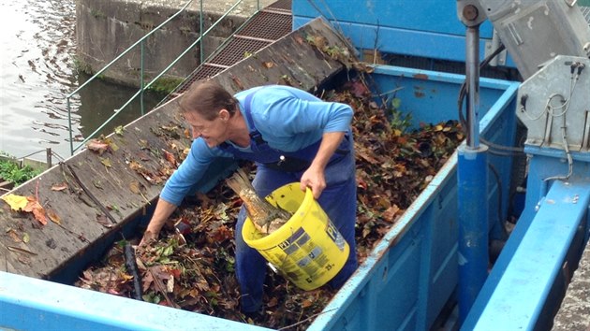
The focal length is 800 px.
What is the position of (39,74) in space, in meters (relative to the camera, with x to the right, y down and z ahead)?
(-4.40, -1.58, 13.78)

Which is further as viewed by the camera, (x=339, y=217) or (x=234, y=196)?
(x=234, y=196)

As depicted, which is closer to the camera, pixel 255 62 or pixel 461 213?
pixel 461 213

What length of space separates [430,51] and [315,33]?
99 centimetres

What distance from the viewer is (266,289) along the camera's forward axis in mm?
4609

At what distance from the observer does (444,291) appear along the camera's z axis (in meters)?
4.98

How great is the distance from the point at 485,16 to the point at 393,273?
1335mm

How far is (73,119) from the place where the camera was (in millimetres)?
12492

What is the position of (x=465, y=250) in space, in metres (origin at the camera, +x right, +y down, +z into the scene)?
(0.91, 0.45, 4.27)

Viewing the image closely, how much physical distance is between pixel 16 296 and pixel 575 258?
2.03m

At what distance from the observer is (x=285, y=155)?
13.4ft

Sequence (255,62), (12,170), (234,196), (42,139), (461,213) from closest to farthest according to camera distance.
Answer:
(461,213), (234,196), (255,62), (12,170), (42,139)

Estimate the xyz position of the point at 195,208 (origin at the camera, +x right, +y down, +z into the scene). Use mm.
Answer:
(-614, 268, 4918)

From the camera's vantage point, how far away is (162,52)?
12477 mm

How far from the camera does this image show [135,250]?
419 centimetres

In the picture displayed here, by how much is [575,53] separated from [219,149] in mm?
1767

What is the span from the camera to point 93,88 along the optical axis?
43.7ft

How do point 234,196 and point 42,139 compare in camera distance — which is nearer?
point 234,196

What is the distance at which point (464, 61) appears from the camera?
264 inches

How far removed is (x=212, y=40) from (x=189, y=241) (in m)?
7.60

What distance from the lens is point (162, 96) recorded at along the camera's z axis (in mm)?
12602

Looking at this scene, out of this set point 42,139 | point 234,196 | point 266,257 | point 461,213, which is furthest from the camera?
point 42,139

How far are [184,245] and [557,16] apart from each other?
2268 millimetres
